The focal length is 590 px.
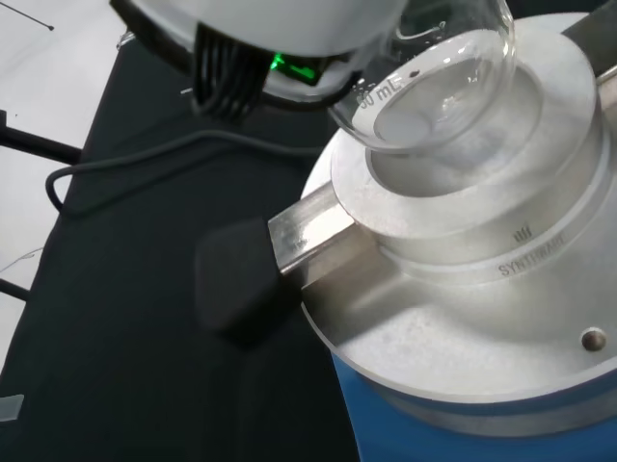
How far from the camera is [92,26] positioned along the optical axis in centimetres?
316.3

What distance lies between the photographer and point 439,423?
0.188m

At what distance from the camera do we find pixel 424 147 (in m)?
0.157

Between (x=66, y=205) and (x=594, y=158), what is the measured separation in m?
0.472

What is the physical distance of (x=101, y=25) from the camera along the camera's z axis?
10.160ft

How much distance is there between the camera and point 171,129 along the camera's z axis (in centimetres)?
50.3

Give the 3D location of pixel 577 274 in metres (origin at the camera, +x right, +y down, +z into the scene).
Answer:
(0.069, 0.011, 0.154)

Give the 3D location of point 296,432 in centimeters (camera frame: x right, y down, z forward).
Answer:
(-0.7, 9.6, 28.2)

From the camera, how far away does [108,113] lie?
58.4 centimetres

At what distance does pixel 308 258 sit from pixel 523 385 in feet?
0.231

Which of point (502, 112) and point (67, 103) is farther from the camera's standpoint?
point (67, 103)

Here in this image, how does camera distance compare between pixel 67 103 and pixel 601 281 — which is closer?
pixel 601 281

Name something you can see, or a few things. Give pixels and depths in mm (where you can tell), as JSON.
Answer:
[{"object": "glass bulb", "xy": [433, 86]}, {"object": "black knob", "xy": [241, 280], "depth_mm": 186}]

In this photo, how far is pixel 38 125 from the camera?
2.846 metres

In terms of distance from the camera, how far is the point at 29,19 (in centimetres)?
349.8

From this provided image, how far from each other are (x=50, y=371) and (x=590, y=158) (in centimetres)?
37.8

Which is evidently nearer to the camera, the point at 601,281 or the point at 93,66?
the point at 601,281

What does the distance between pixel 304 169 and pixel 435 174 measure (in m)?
0.222
